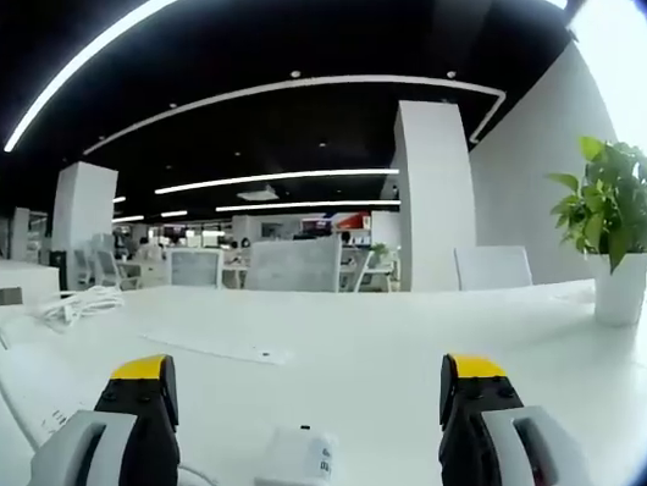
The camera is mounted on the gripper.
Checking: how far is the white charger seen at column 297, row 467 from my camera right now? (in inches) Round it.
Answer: Maybe 3 inches.
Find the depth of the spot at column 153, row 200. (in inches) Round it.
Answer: Its depth is about 180 inches.
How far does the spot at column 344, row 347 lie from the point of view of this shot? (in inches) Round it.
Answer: 14 inches, roughly.
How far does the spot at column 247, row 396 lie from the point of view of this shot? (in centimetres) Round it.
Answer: That's 21 centimetres.
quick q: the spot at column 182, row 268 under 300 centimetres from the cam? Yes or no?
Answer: Yes.
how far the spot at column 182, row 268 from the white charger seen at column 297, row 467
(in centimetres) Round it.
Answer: It comes to 193 centimetres.
